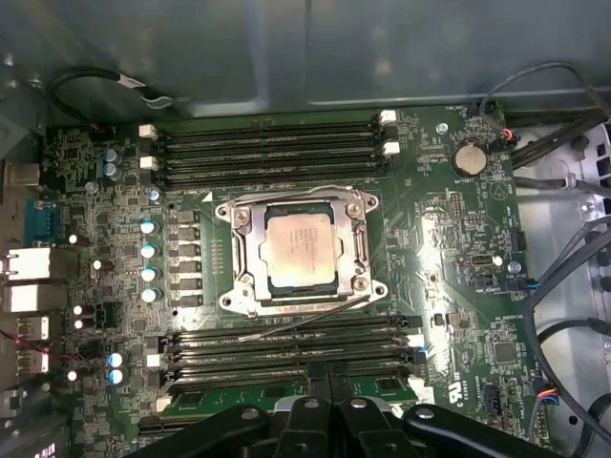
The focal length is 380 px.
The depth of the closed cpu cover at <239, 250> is 23.2 cm.
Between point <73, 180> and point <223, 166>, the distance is 9.6 cm.
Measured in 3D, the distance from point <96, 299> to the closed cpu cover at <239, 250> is 9.1 cm.
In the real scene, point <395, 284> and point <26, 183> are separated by 22.4 cm, point to point.
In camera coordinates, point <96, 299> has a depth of 22.9 cm.
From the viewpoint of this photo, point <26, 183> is 21.2 cm away.
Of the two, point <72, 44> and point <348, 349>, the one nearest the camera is point <72, 44>.
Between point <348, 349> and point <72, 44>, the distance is 21.2 cm.
